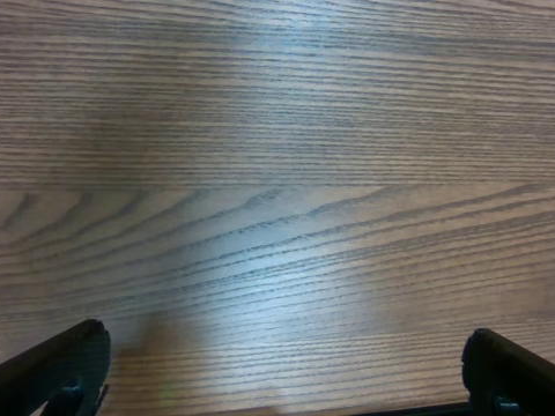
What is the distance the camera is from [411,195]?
9.76 inches

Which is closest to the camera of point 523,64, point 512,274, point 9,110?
point 9,110

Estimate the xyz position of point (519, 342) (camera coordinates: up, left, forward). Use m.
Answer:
(-0.116, -0.208, 0.312)

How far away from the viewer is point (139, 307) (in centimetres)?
25.2

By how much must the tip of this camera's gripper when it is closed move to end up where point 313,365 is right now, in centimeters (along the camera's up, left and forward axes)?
(-8.9, -2.7, 19.6)

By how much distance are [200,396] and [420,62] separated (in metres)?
0.279

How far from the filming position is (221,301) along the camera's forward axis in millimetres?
259

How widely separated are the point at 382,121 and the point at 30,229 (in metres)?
0.219

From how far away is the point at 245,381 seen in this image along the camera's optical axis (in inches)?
11.34

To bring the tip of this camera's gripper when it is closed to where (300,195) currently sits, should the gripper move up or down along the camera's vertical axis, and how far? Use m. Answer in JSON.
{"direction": "up", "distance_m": 0.042}

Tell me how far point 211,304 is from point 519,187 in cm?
23.0

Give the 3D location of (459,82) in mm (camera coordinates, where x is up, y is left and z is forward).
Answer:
(76, -111, 224)

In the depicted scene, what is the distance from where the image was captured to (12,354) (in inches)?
9.94

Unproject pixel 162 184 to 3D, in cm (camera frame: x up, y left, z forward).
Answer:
(1.4, 6.8, 22.4)

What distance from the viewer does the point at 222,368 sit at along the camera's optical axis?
0.280 m

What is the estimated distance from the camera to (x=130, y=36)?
194 mm

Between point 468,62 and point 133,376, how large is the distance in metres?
0.306

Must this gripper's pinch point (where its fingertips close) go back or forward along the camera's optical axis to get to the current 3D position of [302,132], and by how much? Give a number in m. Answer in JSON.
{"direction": "forward", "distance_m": 0.128}

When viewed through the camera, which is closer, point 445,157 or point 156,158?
point 156,158

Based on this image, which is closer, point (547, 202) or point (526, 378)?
point (526, 378)

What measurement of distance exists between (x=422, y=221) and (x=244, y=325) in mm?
145

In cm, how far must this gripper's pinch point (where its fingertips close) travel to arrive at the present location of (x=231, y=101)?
15.2

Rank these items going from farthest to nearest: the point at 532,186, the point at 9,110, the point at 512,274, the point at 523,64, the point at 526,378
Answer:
1. the point at 512,274
2. the point at 532,186
3. the point at 523,64
4. the point at 9,110
5. the point at 526,378

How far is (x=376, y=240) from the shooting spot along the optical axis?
25.7 cm

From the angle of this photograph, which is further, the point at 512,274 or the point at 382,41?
the point at 512,274

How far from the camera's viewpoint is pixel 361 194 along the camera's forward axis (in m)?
0.243

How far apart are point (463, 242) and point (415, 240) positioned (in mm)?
38
